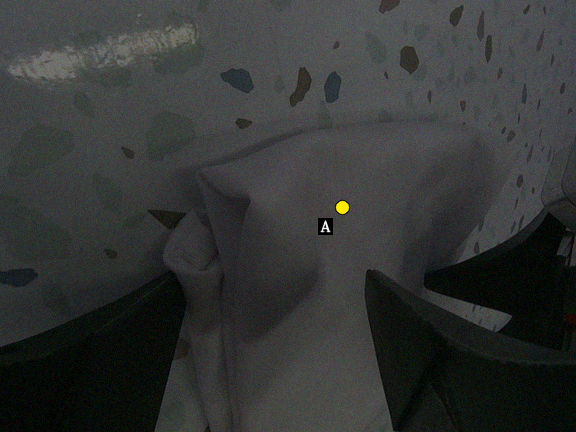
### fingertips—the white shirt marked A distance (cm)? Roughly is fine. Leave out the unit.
5

